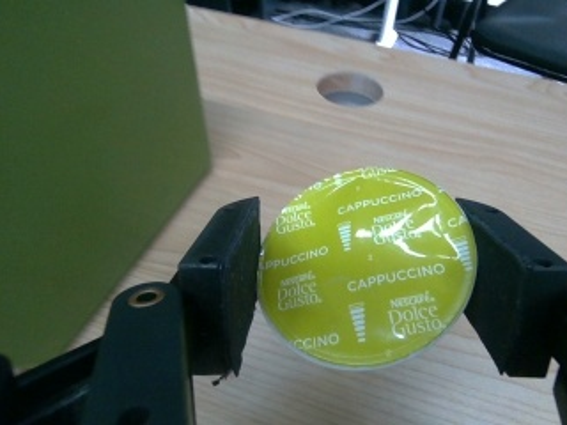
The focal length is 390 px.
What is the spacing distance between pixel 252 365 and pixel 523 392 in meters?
0.104

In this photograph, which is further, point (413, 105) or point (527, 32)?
point (527, 32)

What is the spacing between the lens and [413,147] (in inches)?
9.45

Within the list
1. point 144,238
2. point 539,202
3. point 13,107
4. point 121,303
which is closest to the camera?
point 121,303

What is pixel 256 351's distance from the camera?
152 millimetres

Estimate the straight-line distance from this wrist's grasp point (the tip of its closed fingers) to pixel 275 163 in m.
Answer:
0.124

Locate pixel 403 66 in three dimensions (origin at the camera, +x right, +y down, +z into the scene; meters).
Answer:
(0.101, -0.123, 0.315)

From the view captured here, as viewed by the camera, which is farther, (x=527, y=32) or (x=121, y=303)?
(x=527, y=32)

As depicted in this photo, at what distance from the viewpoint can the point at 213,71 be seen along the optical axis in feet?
0.995

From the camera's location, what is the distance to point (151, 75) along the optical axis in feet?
0.498

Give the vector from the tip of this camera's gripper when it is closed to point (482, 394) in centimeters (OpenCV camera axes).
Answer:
(5.6, 6.2, 2.7)

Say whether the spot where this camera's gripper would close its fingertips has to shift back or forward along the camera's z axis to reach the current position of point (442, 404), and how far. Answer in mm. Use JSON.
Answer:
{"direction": "forward", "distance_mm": 25}

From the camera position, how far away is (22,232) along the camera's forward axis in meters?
0.120

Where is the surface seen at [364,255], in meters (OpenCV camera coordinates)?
(0.018, 0.009, 0.083)

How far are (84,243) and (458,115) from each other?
244 mm

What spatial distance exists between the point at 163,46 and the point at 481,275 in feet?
0.456

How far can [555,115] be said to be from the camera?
0.268 metres

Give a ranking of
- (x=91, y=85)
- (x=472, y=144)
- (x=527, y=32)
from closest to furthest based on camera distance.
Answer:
(x=91, y=85) → (x=472, y=144) → (x=527, y=32)

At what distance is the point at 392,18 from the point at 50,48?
175.4 cm

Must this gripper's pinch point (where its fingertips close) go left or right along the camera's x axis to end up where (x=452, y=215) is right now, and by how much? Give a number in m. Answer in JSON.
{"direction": "right", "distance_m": 0.019}

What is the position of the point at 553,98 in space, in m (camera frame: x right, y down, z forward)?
(0.214, -0.091, 0.285)

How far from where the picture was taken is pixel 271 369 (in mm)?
147

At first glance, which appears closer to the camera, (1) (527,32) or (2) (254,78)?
(2) (254,78)

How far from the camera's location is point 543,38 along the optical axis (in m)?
0.750

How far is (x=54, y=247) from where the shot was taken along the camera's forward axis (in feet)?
0.434

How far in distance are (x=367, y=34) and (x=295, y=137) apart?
167.5 centimetres

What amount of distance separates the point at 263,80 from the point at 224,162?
0.322ft
